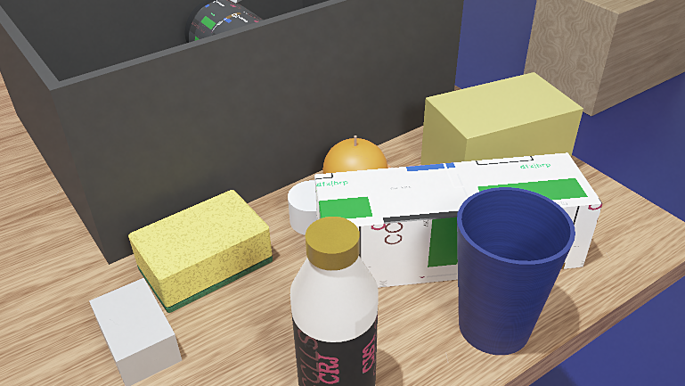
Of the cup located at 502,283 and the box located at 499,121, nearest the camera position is the cup.
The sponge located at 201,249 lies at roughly fifty centimetres from the camera.
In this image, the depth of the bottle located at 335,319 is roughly thirty-six centimetres.
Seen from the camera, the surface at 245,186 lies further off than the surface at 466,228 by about fourteen centimetres.
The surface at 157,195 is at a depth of fifty-four centimetres.
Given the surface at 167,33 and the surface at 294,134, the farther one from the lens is the surface at 167,33.
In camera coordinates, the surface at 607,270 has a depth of fifty-three centimetres.
